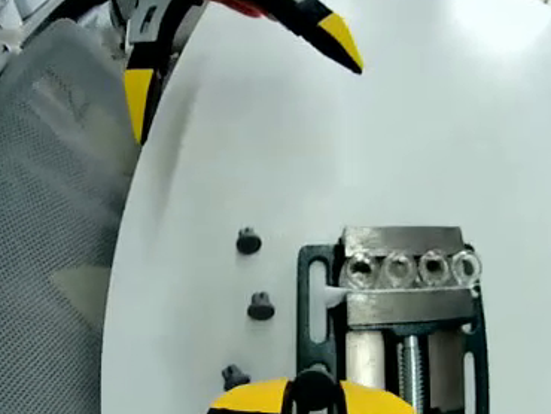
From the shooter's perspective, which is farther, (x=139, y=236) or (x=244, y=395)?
(x=139, y=236)

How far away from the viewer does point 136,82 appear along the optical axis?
0.18 m

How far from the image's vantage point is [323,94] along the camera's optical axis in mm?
307

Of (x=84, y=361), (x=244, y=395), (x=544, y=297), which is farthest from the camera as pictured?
(x=84, y=361)

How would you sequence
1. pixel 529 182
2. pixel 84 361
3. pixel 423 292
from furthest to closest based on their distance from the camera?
1. pixel 529 182
2. pixel 84 361
3. pixel 423 292

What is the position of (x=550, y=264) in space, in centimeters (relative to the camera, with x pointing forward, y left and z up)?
(19.8, -24.0, -4.6)

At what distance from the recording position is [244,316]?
0.694 ft

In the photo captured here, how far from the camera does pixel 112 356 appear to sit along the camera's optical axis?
0.20 meters

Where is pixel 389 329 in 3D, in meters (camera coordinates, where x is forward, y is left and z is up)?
(0.162, -0.064, -0.069)

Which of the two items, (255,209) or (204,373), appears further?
(255,209)

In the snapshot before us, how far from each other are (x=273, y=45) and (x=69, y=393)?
424 millimetres

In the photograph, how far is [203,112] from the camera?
311mm

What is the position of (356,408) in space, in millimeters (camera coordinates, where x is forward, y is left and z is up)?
(80, -24, -62)

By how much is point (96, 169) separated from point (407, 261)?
0.929 feet

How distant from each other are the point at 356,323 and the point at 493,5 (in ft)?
2.21

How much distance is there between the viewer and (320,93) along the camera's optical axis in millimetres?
308

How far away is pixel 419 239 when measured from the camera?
179mm

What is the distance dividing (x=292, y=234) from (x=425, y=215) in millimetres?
107

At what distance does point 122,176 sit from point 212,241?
135 millimetres

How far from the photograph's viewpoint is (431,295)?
161 millimetres

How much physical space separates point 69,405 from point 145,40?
0.928 ft

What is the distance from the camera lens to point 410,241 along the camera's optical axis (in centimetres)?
17.9

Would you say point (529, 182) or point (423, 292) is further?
point (529, 182)
